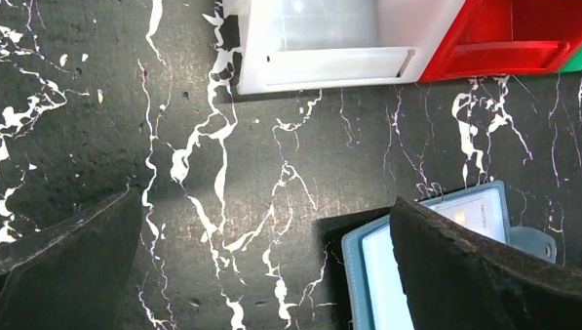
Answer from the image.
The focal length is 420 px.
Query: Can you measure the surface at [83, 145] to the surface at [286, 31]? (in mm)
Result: 147 millimeters
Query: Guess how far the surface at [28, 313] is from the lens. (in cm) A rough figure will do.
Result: 8 centimeters
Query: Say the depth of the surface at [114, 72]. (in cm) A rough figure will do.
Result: 25 centimeters
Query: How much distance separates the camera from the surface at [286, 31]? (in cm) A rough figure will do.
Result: 28 centimeters
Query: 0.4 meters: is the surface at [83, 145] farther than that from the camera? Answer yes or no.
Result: no
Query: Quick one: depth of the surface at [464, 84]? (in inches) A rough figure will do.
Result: 13 inches
